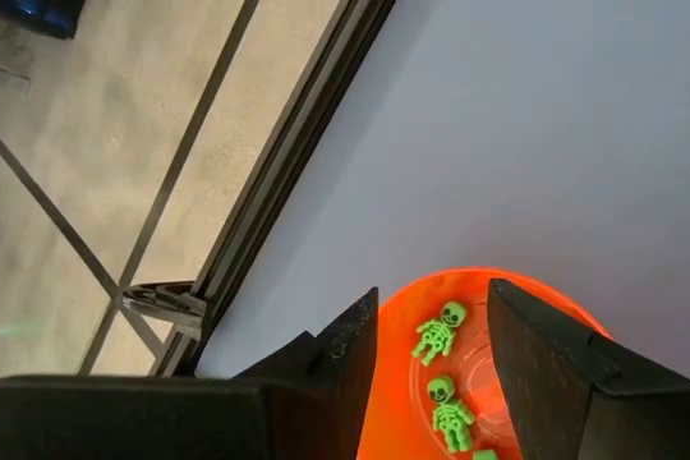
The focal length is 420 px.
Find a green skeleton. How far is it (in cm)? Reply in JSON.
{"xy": [437, 331], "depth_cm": 19.6}
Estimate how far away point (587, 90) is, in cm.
18.4
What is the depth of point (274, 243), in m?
0.265
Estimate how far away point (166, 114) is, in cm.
161.4
